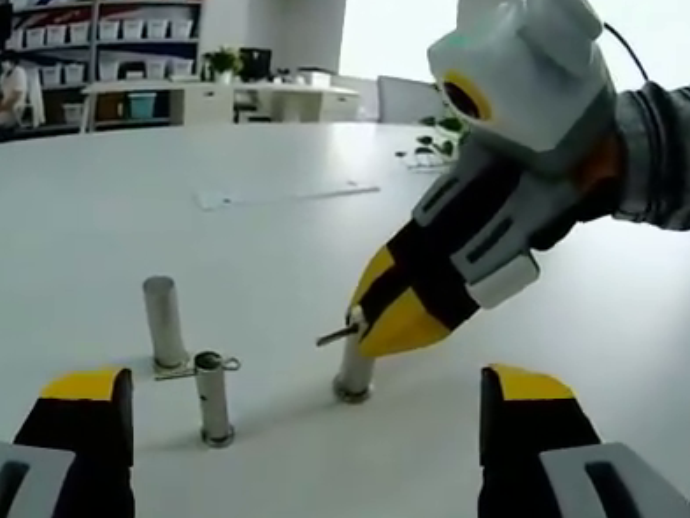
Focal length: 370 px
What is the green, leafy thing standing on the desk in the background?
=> a potted plant
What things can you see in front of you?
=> metal pins, white table, another gripper, plants, shelves with bins
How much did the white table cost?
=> I can't tell the table's price from this photo.
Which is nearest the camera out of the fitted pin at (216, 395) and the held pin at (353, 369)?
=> The fitted pin is nearer the lens.
